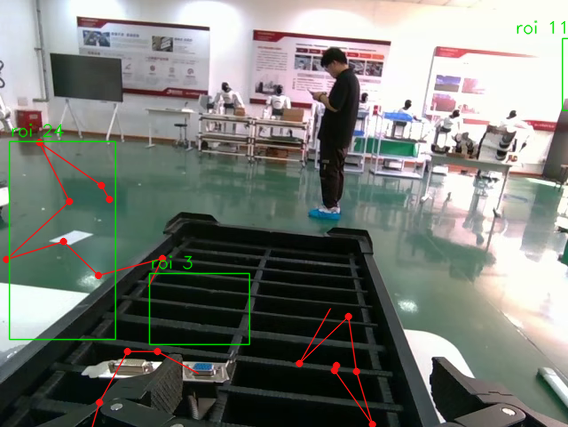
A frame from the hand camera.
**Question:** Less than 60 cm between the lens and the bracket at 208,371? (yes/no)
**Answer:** yes

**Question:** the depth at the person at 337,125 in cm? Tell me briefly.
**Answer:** I'd say 298 cm.

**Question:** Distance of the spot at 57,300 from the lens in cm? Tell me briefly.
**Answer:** The depth is 61 cm.

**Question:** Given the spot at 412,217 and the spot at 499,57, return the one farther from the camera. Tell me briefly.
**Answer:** The spot at 499,57, I'd say.

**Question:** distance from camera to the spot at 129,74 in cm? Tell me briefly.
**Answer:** 638 cm.

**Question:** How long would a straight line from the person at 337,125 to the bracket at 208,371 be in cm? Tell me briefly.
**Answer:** ~287 cm

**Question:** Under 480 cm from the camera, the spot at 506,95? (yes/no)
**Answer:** no

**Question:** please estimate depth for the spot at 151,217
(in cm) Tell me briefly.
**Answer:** The depth is 323 cm.

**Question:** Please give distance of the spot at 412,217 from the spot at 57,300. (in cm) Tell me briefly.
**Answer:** I'd say 396 cm.

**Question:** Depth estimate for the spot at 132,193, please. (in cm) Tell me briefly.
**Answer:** The camera is 385 cm from the spot at 132,193.

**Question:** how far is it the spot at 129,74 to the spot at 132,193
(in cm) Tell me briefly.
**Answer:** I'd say 366 cm.

